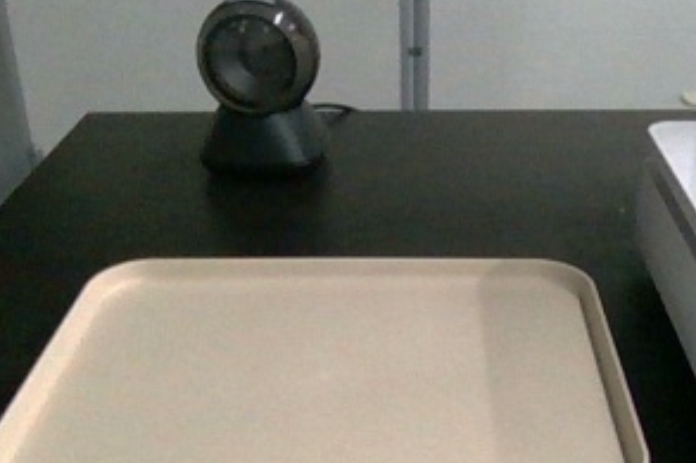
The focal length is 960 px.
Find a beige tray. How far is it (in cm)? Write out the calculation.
Location: (198, 383)
Edge pixels: (25, 383), (623, 386)
Size in pixels = √((623 − 25)² + (386 − 383)²) = 598 px
Physical size ≈ 30.1 cm
Depth = focal length × physical size ÷ size in pixels = 960 × 30.1 ÷ 598 = 48.3 cm
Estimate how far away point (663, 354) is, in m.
0.517
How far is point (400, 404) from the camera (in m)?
0.480
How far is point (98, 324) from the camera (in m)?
0.551
